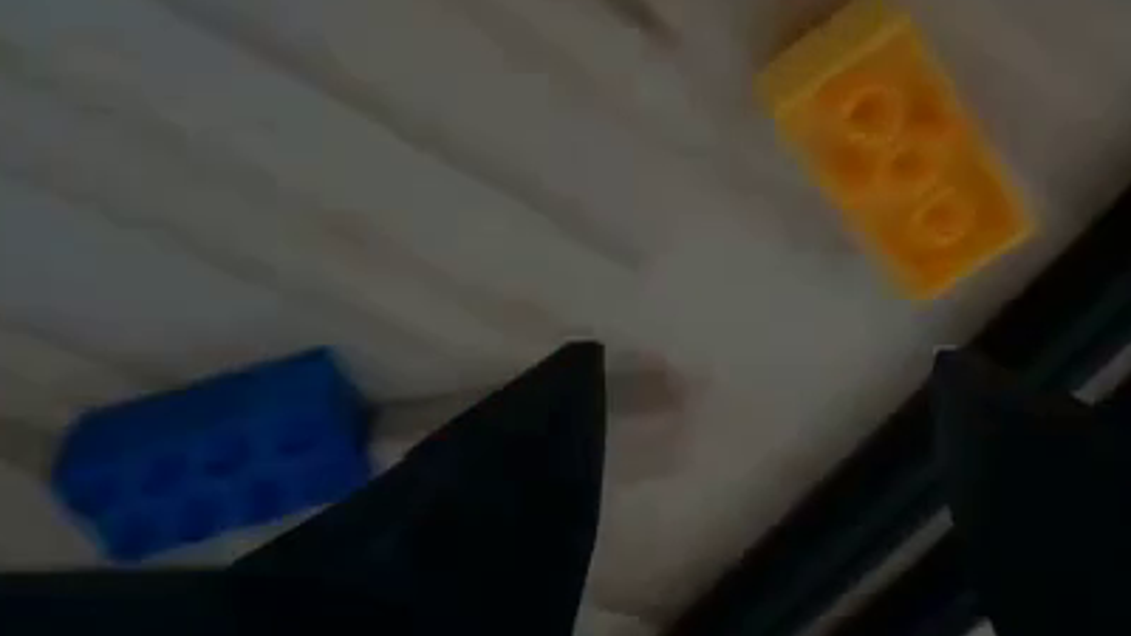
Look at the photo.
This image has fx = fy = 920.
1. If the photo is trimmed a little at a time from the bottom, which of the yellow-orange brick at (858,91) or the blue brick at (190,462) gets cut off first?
the blue brick
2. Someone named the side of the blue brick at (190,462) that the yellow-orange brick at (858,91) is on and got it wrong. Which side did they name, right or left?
left
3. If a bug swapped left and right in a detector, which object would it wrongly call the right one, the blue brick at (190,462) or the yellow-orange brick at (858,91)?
the blue brick
